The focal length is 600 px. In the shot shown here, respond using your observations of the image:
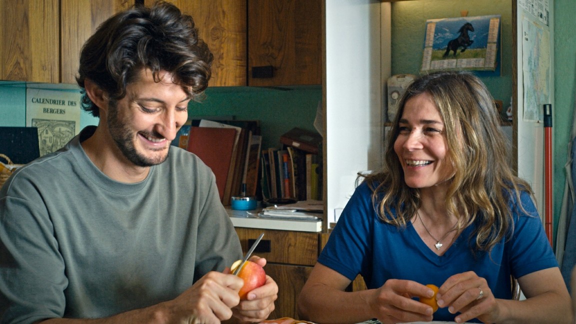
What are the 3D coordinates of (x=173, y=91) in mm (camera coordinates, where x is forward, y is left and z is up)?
(1363, 260, 159)

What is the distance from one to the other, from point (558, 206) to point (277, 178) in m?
1.36

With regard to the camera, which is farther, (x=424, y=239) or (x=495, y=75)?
(x=495, y=75)

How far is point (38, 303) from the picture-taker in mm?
1210

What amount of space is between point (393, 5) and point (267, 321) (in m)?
2.13

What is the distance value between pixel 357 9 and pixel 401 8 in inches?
15.9

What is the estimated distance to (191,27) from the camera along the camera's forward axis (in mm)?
1468

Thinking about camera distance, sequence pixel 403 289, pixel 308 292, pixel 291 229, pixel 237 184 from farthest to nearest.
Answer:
pixel 237 184 > pixel 291 229 > pixel 308 292 > pixel 403 289

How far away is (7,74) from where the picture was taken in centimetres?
279

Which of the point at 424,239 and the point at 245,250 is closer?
the point at 424,239

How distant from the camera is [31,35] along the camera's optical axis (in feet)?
9.39

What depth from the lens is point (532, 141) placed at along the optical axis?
8.46 ft

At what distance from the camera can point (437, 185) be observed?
1.71m

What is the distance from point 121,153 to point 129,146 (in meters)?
0.05

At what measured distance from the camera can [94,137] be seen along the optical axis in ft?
4.70

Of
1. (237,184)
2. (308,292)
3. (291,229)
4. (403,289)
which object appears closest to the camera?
(403,289)

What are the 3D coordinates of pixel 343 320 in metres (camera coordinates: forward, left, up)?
(1.50, -0.14, -0.39)

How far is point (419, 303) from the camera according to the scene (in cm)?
128

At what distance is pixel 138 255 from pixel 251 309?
13.4 inches

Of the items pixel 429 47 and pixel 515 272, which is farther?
pixel 429 47

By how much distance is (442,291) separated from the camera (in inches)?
50.8

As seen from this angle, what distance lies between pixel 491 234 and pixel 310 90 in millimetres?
1764

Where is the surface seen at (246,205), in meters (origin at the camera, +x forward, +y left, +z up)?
(2.96, 0.20, -0.21)
